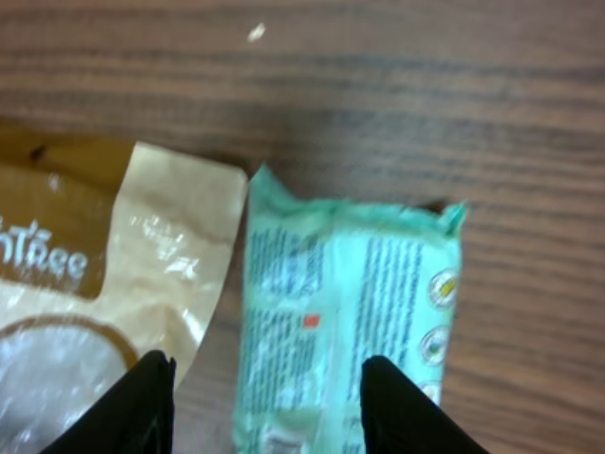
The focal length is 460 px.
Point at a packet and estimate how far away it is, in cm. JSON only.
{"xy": [350, 262], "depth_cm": 15.3}
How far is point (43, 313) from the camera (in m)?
0.177
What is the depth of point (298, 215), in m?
0.155
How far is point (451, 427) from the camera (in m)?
0.065
